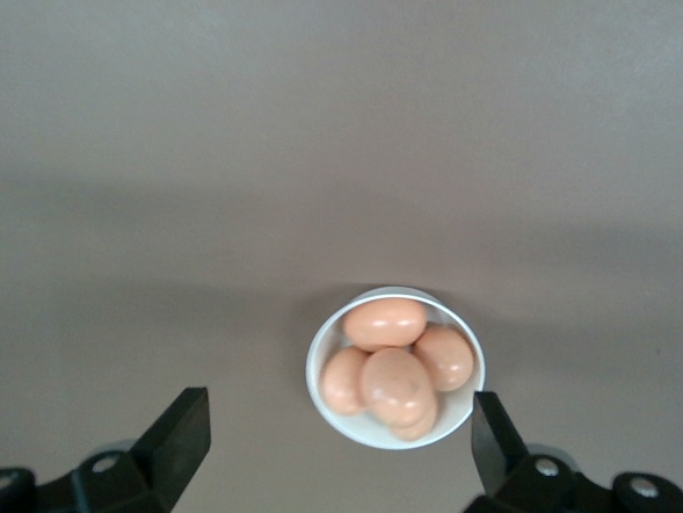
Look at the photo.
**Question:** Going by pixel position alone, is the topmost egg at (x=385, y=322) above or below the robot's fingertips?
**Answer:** In the image, the topmost egg at (x=385, y=322) is above the robot's fingertips.

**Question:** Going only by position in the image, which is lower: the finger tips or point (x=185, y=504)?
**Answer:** Point (x=185, y=504) is lower in the image.

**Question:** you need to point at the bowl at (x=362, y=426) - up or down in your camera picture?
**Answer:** To point straight at the bowl at (x=362, y=426), the robot's hand shifts in its camera picture down.

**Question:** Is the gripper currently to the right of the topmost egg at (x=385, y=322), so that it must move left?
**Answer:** no

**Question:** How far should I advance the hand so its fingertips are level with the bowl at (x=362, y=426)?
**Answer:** The approach-axis offset between the TCP and the bowl at (x=362, y=426) is 0.144 m.

